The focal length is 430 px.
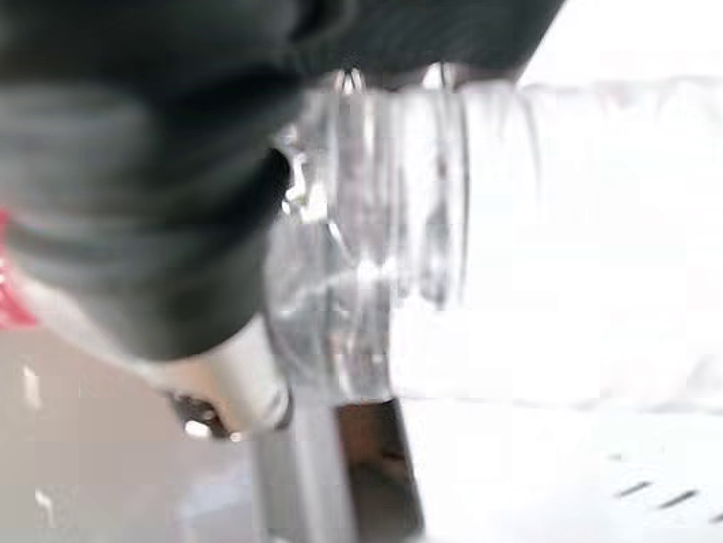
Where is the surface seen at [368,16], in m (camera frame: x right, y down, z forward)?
(0.001, -0.047, 0.085)

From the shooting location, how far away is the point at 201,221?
67mm

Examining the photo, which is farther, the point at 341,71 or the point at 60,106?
the point at 341,71

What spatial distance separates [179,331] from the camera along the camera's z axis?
8.0cm

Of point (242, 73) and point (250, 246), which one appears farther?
point (250, 246)

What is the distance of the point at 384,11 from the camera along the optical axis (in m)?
0.09

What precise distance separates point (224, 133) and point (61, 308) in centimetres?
6.0

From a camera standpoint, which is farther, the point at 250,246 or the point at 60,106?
the point at 250,246

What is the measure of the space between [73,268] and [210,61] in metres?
0.04

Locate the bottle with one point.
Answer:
[448, 235]

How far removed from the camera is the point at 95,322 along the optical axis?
77mm

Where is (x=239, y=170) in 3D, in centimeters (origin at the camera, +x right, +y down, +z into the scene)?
(-1.9, -1.5, 6.5)

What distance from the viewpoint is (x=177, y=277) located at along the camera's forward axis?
0.07 m

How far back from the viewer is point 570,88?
107 millimetres

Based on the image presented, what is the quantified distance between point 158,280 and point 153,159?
1.09 inches

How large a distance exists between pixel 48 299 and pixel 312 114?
0.07m

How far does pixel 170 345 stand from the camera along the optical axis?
81 millimetres

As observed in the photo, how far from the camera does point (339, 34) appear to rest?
0.09 metres
